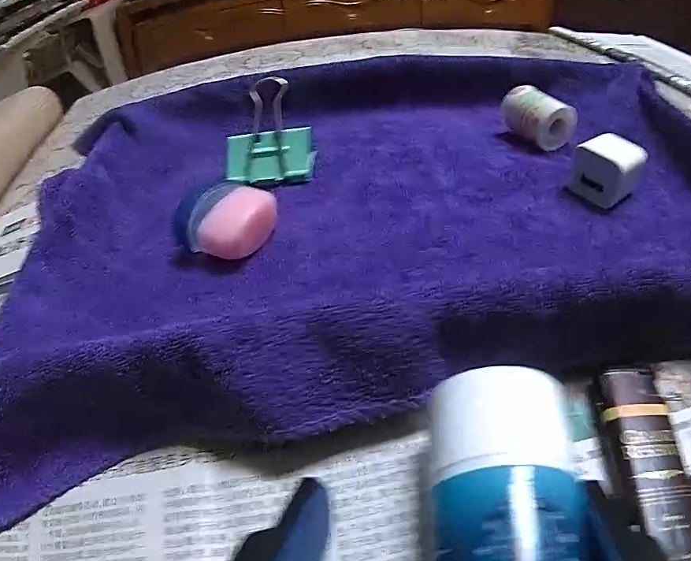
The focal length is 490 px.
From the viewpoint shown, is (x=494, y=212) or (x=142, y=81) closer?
(x=494, y=212)

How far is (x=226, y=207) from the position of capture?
188 millimetres

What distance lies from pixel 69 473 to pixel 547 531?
143 mm

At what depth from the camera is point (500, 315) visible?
12.1cm

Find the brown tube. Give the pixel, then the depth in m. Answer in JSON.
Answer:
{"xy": [655, 456], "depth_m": 0.107}

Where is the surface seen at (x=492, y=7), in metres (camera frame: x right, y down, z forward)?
(0.559, -1.233, 1.828)

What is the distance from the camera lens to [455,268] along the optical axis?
6.96 inches

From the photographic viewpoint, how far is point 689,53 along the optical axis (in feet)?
6.75

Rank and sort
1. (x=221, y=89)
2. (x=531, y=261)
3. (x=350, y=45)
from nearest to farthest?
(x=531, y=261)
(x=221, y=89)
(x=350, y=45)

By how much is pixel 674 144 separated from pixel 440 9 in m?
1.94

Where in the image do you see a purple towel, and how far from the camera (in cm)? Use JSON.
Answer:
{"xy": [378, 260], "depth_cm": 18.3}

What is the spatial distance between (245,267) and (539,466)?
13.6 centimetres

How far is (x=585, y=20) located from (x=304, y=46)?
2171 mm

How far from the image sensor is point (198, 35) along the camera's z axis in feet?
5.74

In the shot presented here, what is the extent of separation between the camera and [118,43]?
1679 mm

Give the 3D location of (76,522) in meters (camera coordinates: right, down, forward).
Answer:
(-0.089, 0.068, 0.121)

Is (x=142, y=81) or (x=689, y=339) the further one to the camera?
(x=142, y=81)

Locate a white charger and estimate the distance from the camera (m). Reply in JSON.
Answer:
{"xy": [606, 172], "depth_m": 0.191}

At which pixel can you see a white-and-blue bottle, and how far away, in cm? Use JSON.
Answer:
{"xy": [510, 534], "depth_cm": 7.7}

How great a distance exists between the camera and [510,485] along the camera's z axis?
0.272ft

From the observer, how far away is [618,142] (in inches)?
7.80
